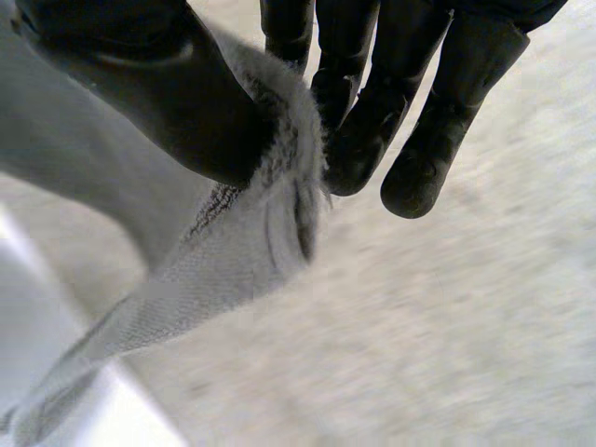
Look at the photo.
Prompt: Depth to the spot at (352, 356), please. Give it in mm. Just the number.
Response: 533

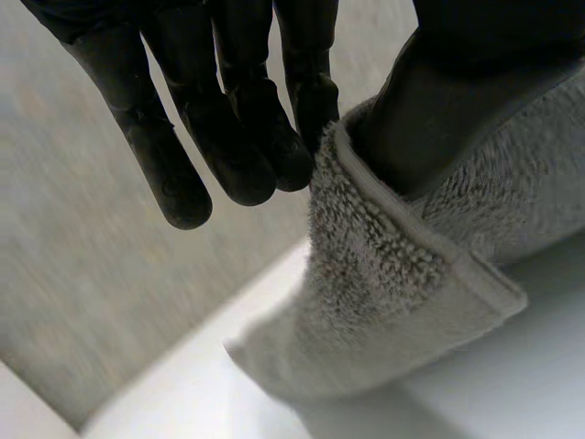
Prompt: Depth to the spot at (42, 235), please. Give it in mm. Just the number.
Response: 549

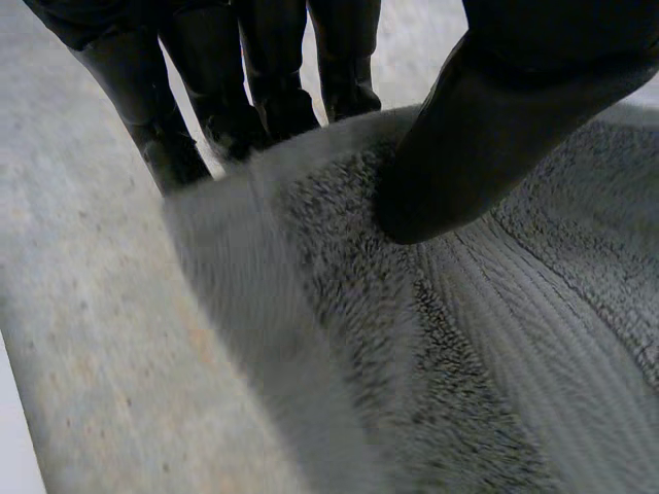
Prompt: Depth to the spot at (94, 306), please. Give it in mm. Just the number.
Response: 529

